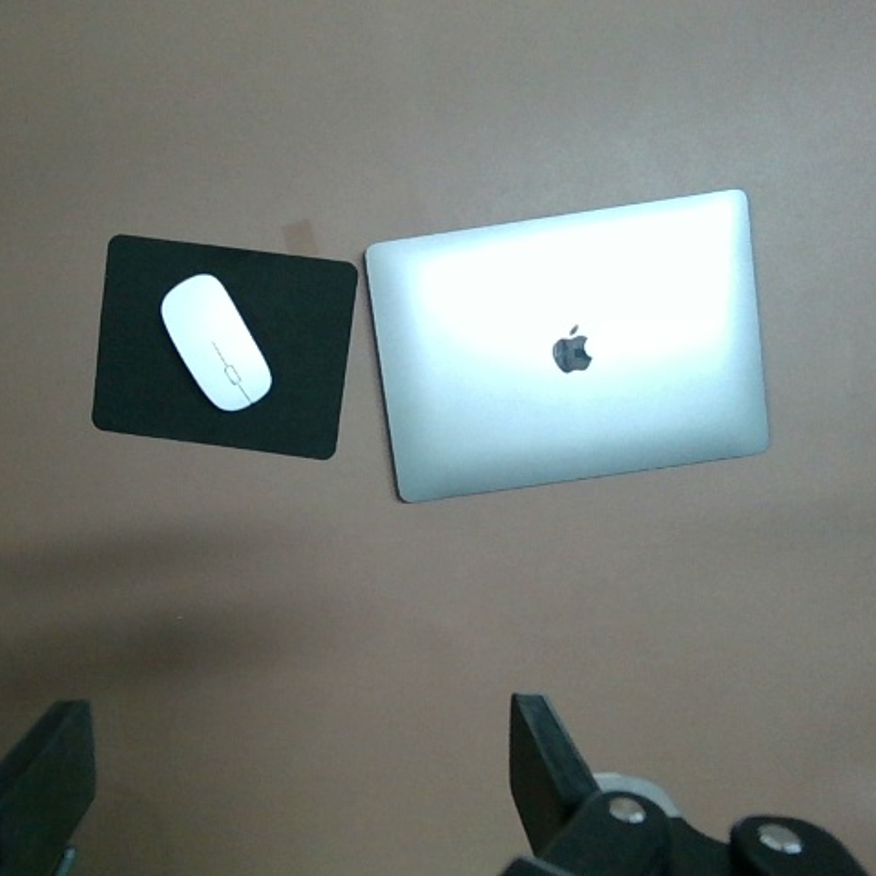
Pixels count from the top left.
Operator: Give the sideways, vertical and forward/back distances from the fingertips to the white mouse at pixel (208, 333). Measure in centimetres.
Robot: left 10.2 cm; up 11.6 cm; forward 40.3 cm
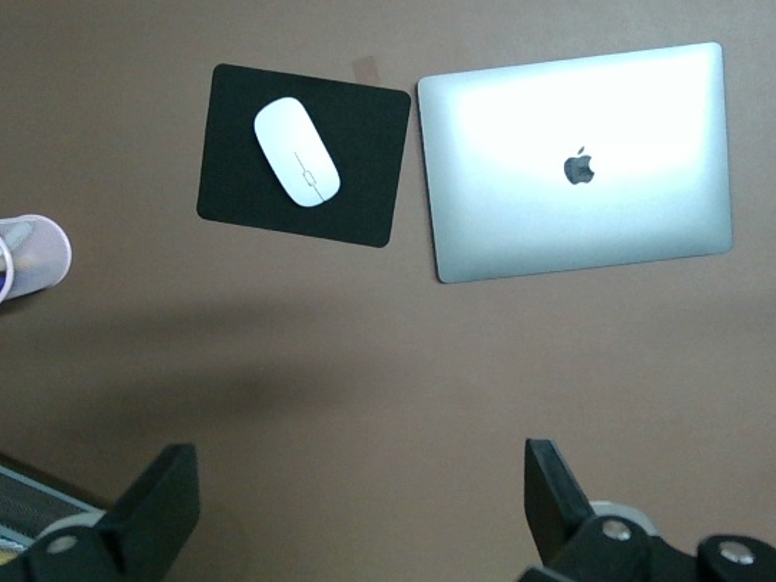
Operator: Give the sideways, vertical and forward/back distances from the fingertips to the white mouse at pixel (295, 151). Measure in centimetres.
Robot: left 9.3 cm; up 12.0 cm; forward 39.6 cm
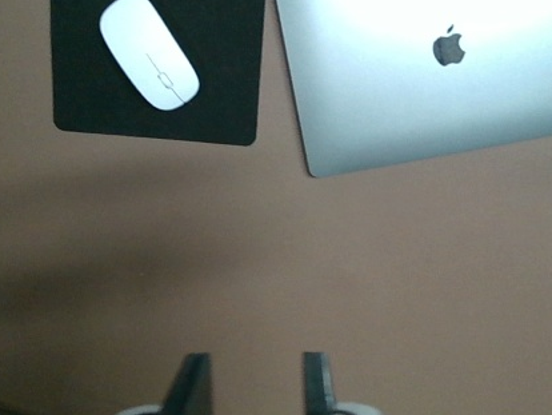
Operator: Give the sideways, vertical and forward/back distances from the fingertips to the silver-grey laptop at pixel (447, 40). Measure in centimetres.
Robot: right 16.0 cm; up 17.2 cm; forward 34.3 cm
